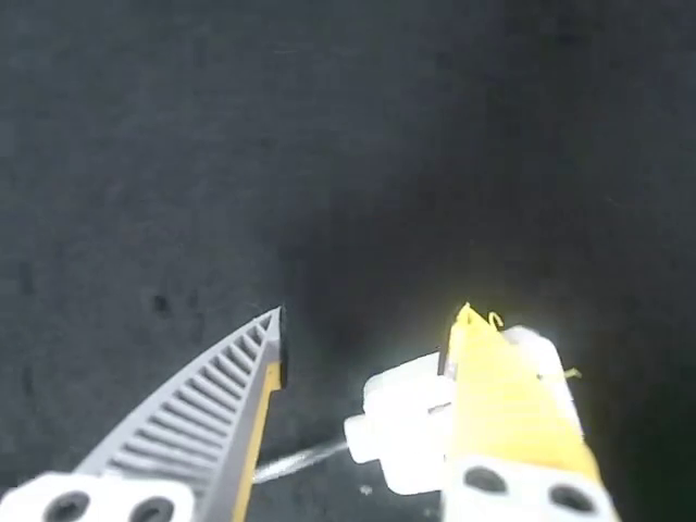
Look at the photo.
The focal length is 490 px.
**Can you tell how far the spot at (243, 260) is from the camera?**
About 14.0 cm

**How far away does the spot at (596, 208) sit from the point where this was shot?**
About 13.7 cm

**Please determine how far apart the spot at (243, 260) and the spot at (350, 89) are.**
About 5.7 cm

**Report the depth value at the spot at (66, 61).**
About 14.2 cm

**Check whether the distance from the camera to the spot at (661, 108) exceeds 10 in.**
No

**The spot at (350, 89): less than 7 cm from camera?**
No

